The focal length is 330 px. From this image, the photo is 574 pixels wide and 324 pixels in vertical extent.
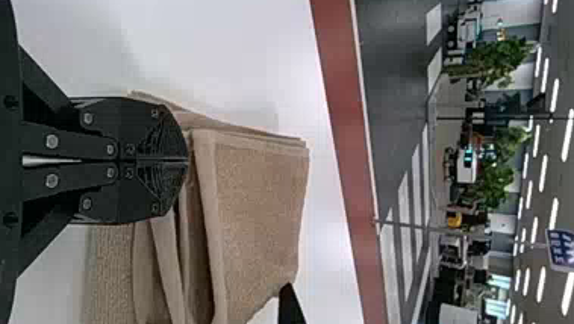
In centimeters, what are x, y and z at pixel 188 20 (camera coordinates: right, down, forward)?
(-8.2, -11.8, 27.3)

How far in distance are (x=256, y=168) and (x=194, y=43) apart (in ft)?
0.407

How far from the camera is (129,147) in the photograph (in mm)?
174

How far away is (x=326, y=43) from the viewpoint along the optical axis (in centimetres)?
228.6

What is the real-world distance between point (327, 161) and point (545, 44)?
9099 mm

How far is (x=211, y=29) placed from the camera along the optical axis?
0.296 meters

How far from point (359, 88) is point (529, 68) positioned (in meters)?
6.672

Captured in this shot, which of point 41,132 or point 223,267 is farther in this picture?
point 223,267

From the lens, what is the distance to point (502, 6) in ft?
24.208

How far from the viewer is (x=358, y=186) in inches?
118.66

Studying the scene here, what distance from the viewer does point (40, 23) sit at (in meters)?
0.190

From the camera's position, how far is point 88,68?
0.702 ft

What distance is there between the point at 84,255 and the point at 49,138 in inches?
4.86

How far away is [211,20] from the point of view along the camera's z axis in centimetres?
29.4

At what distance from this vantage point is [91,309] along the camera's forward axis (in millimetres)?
217

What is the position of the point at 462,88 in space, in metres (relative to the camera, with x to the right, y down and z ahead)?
(4.369, -1.828, 7.966)

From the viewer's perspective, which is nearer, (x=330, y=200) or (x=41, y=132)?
(x=41, y=132)

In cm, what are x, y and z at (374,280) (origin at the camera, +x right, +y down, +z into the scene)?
(99.0, 133.7, 365.3)

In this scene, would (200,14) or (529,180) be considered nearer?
(200,14)

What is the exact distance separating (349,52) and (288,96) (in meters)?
2.410

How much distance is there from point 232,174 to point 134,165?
0.120 meters

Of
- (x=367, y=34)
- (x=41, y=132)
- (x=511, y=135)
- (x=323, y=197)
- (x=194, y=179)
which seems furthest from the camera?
(x=511, y=135)

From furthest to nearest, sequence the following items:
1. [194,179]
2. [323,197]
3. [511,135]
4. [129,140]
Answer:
[511,135], [323,197], [194,179], [129,140]
